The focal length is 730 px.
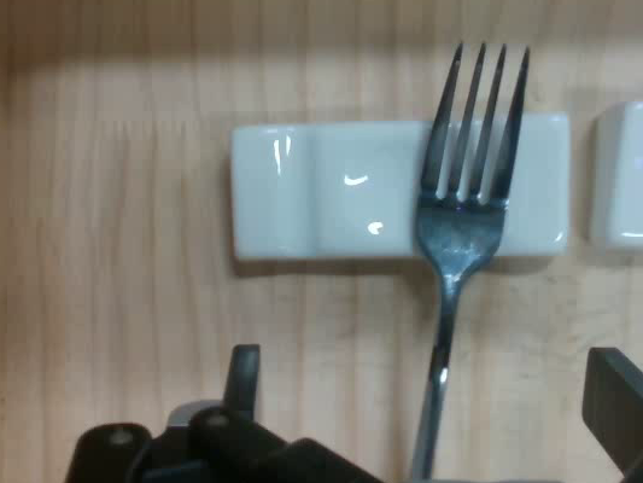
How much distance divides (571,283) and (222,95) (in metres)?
0.138

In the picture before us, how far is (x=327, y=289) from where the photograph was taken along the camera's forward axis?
0.843 feet

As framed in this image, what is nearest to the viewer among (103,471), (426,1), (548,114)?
(103,471)

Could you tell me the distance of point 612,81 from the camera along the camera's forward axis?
0.250 meters

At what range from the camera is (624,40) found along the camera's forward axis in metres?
0.250

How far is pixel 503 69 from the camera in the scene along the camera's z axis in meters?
0.246

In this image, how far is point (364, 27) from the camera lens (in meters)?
0.259

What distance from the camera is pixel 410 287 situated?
0.254 meters

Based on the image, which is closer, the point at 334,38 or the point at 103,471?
the point at 103,471

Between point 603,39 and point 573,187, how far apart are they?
0.051 meters

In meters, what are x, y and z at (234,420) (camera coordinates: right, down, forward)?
(-0.015, 0.031, 0.128)

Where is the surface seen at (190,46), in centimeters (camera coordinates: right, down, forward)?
(-4.8, -7.1, 26.5)

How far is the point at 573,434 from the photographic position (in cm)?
24.8

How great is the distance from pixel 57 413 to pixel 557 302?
181 mm

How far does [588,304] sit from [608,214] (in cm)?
3.2

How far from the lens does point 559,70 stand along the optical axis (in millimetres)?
252

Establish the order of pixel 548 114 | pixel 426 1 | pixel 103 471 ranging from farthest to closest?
pixel 426 1
pixel 548 114
pixel 103 471

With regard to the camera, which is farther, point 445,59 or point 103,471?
point 445,59

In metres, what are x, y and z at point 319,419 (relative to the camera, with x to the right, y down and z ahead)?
(-0.001, 0.062, 0.256)

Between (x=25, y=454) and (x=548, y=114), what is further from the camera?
(x=25, y=454)

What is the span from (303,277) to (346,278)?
1.5 centimetres

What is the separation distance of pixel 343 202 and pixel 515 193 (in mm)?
55

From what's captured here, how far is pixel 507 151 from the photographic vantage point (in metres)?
0.232
